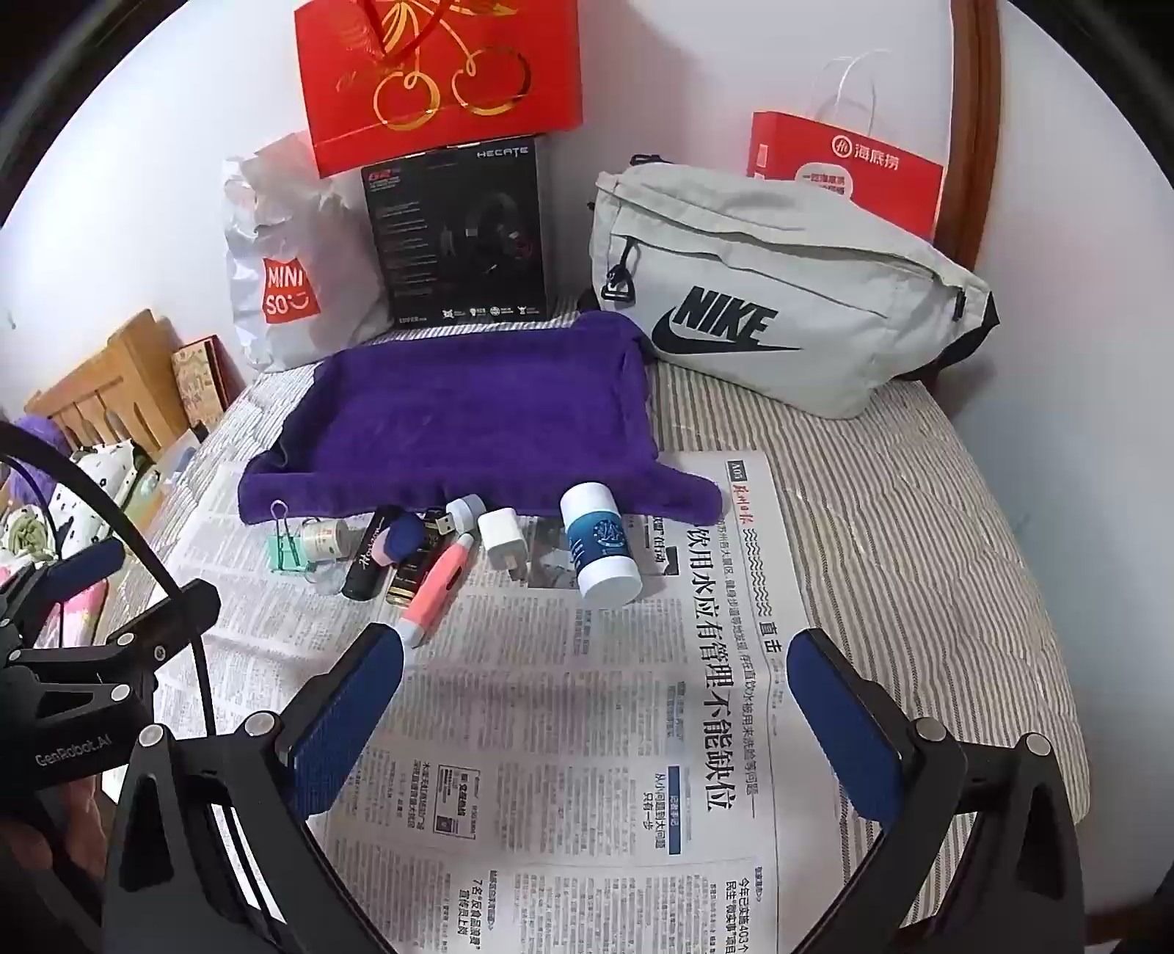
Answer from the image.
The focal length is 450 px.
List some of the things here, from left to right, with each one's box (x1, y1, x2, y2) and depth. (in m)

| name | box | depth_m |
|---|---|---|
| newspaper | [169, 452, 843, 954] | 0.200 |
| white plastic bag | [225, 135, 387, 371] | 0.388 |
| purple towel | [238, 313, 723, 525] | 0.383 |
| black tube | [341, 506, 402, 602] | 0.274 |
| black headphone box | [362, 136, 553, 329] | 0.436 |
| pink utility knife | [395, 534, 475, 648] | 0.249 |
| white power adapter | [478, 508, 528, 581] | 0.273 |
| white bottle with blue label | [561, 483, 642, 610] | 0.246 |
| white Nike bag | [591, 163, 997, 418] | 0.332 |
| red gift bag | [748, 112, 944, 240] | 0.339 |

